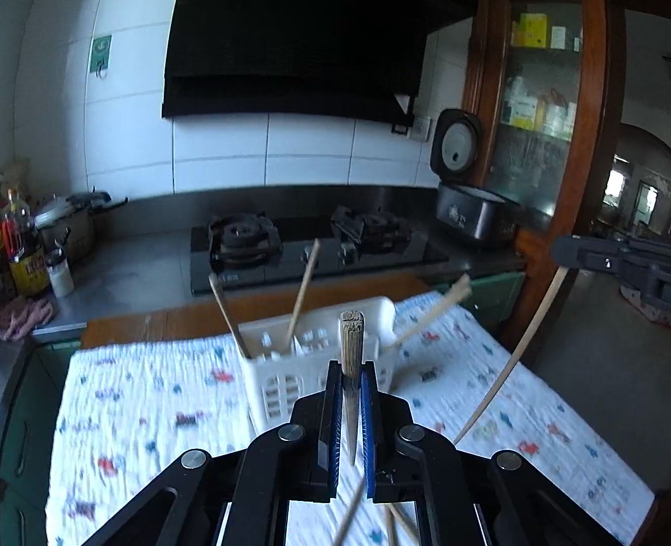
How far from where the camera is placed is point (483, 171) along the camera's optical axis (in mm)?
1222

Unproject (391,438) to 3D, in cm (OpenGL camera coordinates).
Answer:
(1.5, -4.6, -7.8)

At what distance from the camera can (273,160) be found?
1058mm

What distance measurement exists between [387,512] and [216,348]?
36.4cm

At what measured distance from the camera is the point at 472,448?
346mm

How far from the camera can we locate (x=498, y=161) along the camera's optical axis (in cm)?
118.9

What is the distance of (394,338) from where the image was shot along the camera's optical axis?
39.5cm

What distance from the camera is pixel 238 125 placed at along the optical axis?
0.948 metres

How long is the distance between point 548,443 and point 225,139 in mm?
1164

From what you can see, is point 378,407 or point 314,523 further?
point 314,523

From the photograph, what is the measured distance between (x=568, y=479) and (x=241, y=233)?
3.020 feet

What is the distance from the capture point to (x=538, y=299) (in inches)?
40.29

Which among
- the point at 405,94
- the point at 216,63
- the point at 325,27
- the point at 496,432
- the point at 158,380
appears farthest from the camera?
the point at 405,94

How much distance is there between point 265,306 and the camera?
62.4 cm

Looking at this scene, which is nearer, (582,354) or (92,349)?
(92,349)

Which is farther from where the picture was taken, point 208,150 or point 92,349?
point 208,150

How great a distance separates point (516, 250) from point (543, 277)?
16.2cm

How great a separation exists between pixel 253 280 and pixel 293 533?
0.570 m

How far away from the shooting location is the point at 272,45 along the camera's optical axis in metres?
0.773

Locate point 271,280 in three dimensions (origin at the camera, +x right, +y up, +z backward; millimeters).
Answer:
(-153, -17, -740)

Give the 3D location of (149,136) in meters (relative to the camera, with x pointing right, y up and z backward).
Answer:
(-0.616, 0.455, -0.836)

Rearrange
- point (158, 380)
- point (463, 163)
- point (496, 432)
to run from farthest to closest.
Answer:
point (463, 163)
point (158, 380)
point (496, 432)

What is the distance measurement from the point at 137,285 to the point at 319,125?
0.807 meters
